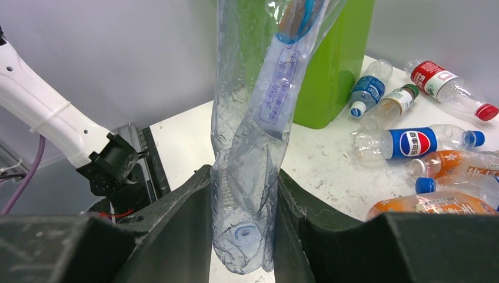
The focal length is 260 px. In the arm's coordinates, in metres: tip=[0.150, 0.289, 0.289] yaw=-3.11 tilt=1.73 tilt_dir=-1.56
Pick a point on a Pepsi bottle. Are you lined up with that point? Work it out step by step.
Pepsi bottle: pixel (401, 142)
Where the gripper would land, going straight down: below the picture
Gap right in the picture ≈ 0.246 m
Gap up in the picture ≈ 0.245 m
Picture right, in the arm's axes = (cos(yaw), sin(yaw)) = (cos(-3.11), sin(-3.11)) = (-1.000, -0.032)
Picture up, in the arm's axes = (-sin(yaw), cos(yaw)) = (0.032, -1.000)
Move = gap right × picture right + gap up × picture up = 0.246 × (-1.000, -0.032) + 0.245 × (0.032, -1.000) = (-0.238, -0.253) m
Target = tip + move = (0.150, 0.289) + (-0.238, -0.253) = (-0.088, 0.036) m
Distance to move = √((-0.238)² + (-0.253)²) = 0.347 m
Lined up (within 0.02 m)? 0.347 ≥ 0.02, so no
